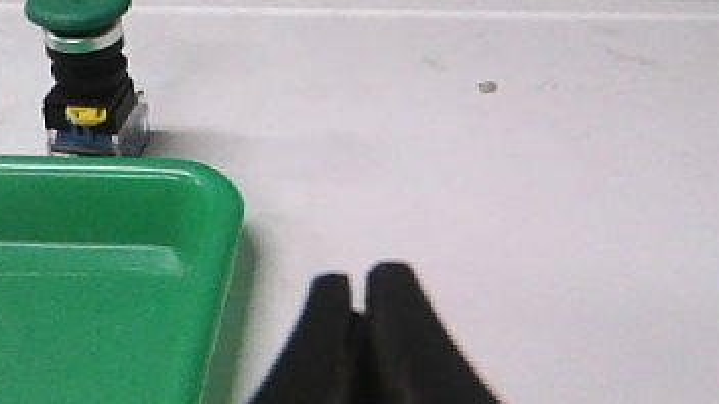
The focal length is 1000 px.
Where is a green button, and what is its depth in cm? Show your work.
Location: (72, 5)
Endpoints: (25, 6), (128, 6)
Size in the image = 128 - 25 = 103 px
Actual size ≈ 3.7 cm
Depth = focal length * actual size / size in the image = 1000 * 3.7 / 103 = 35.9 cm
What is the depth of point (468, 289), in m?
0.353
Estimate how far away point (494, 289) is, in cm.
35.3
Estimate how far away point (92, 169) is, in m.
0.367
